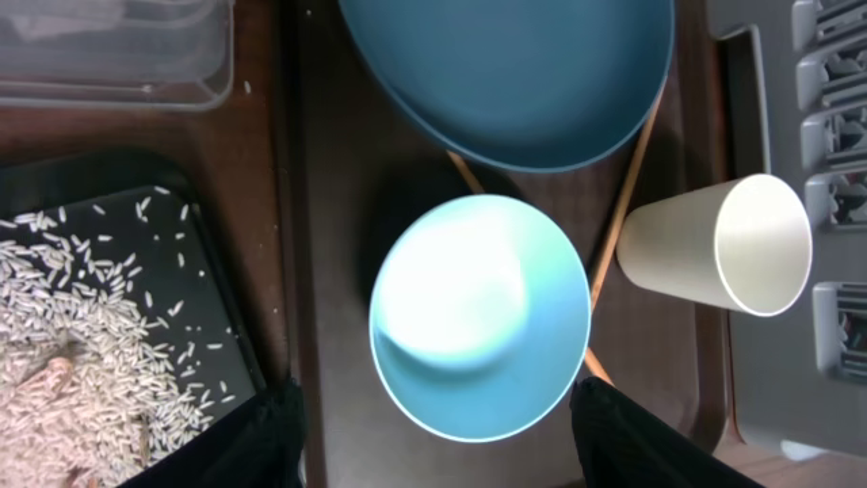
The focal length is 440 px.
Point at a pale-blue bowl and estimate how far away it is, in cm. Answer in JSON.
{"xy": [480, 392], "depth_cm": 24.0}
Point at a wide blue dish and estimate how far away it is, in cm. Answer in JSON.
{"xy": [524, 79], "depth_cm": 27.8}
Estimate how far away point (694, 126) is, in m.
0.326
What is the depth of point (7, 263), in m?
0.185
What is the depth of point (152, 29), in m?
0.199
